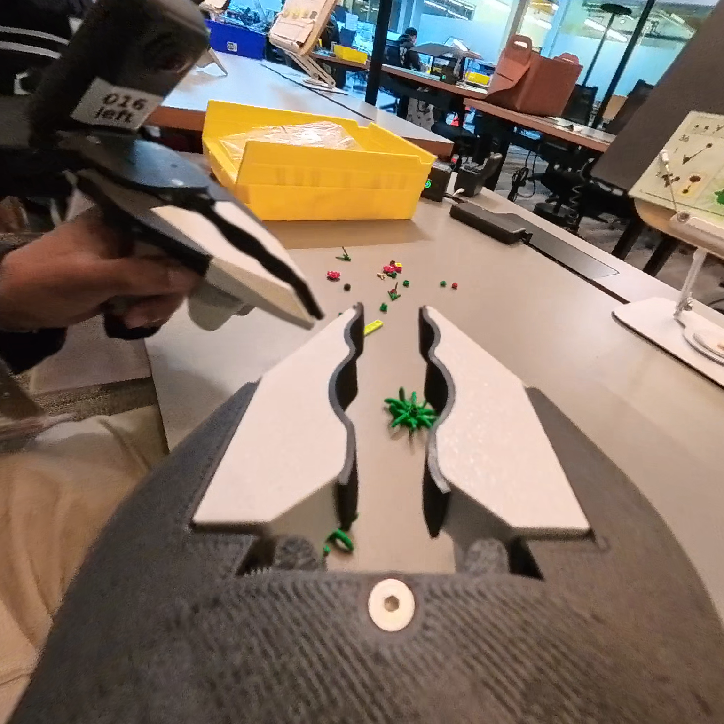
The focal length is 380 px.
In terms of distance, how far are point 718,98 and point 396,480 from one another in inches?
20.85

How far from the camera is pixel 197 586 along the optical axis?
0.195ft

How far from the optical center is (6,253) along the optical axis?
0.782 ft

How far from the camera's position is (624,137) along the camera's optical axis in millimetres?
433

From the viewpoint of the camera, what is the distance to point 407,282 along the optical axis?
17.46 inches

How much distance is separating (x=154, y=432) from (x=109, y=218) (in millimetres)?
178

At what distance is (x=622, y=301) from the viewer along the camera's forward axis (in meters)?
0.524

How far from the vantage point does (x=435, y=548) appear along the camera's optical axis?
21.9 cm

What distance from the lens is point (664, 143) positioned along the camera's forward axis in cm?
39.9

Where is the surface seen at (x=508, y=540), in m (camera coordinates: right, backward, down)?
(0.025, -0.063, 0.030)

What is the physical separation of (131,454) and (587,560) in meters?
0.316

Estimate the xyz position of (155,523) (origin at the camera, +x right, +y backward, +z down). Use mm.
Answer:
(-34, -68, 27)

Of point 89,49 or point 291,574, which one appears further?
point 89,49

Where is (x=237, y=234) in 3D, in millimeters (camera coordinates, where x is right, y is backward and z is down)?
(-75, -240, -80)

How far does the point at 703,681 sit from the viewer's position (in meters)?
0.045

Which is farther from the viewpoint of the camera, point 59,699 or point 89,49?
point 89,49

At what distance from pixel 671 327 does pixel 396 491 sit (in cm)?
47.2

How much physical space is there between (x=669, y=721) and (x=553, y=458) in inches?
1.53

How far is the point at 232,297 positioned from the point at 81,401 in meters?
1.065

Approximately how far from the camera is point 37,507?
25.6 centimetres
